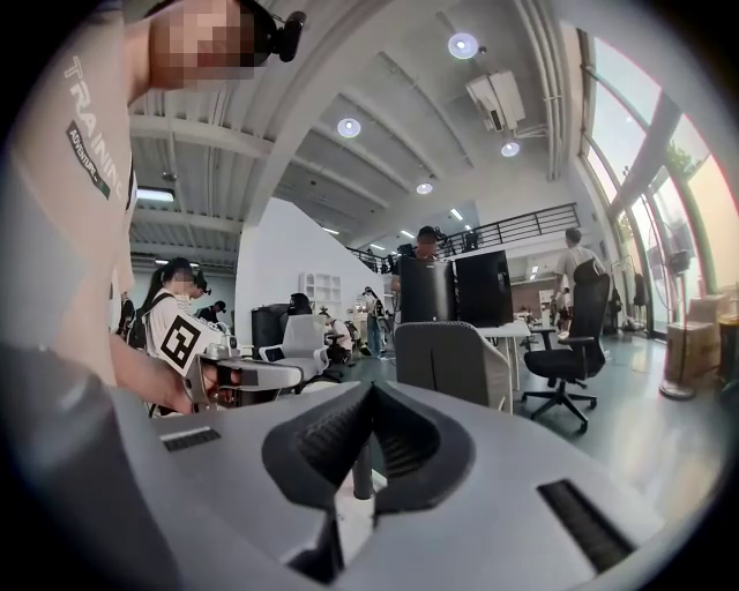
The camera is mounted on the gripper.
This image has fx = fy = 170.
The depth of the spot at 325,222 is 807.4 centimetres.
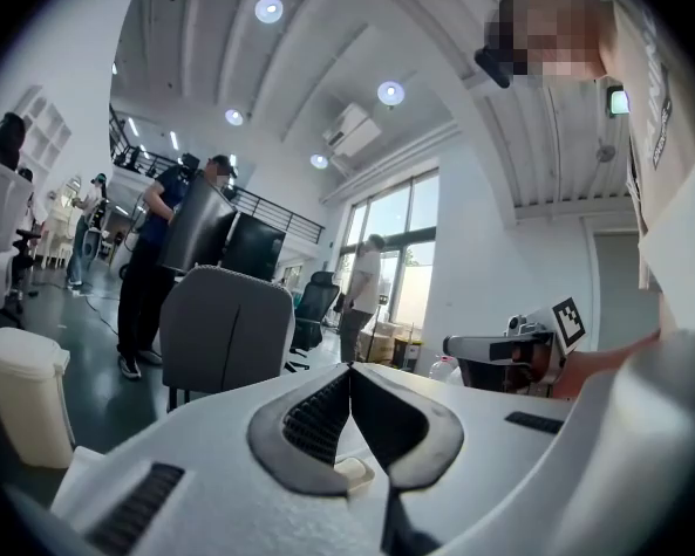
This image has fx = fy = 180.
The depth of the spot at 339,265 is 558.8 centimetres.
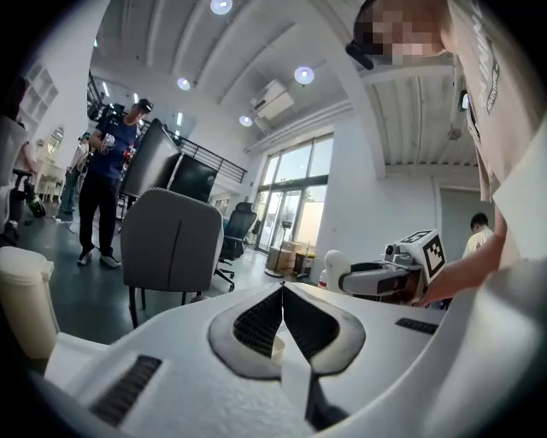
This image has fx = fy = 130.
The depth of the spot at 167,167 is 75.2 centimetres.
